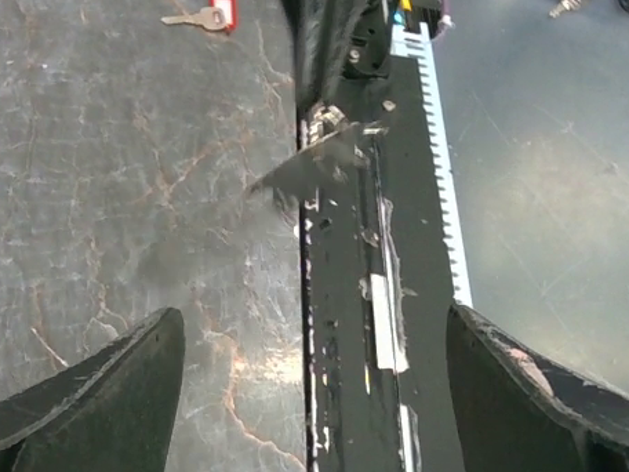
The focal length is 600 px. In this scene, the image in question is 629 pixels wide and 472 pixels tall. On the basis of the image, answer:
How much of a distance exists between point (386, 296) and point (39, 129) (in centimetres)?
27.5

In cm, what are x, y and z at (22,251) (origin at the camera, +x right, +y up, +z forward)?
(-18.7, -1.0, 38.2)

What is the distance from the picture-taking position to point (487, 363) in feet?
0.364

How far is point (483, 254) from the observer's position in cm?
47.0

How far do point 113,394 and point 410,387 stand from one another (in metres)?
0.331

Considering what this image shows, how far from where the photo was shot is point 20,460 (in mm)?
68

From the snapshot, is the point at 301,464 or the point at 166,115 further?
the point at 166,115

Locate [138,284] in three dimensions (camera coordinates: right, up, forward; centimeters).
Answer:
(-11.5, -3.2, 39.2)

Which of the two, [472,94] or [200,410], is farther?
[472,94]

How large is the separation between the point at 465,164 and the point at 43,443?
47.1cm

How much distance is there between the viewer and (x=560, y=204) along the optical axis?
514 mm

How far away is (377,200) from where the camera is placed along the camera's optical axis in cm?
46.8

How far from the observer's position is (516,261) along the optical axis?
1.560 ft

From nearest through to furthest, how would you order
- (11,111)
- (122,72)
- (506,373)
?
(506,373)
(11,111)
(122,72)

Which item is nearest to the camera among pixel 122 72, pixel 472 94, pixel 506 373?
pixel 506 373

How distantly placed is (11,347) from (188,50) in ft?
0.876

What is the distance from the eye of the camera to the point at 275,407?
1.243ft

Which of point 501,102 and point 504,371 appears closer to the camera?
point 504,371

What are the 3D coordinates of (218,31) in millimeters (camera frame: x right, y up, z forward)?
(-81, 173, 506)

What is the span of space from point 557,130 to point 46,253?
0.449 meters

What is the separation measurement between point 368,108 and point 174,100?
0.527 ft

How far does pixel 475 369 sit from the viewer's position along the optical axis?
12.0cm

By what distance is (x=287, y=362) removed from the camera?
394mm
